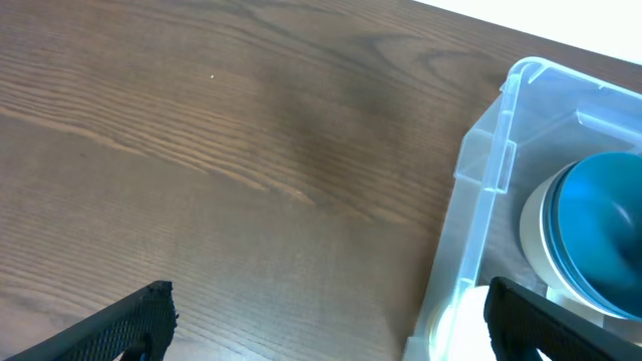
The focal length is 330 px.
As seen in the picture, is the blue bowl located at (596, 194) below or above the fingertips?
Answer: above
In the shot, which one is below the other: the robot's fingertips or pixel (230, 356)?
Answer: pixel (230, 356)
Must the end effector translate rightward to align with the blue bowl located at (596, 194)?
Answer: yes
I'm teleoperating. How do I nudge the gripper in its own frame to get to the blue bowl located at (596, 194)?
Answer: right 321 millimetres, down 108 millimetres, forward 263 millimetres
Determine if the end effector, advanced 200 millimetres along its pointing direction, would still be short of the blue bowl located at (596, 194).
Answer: yes
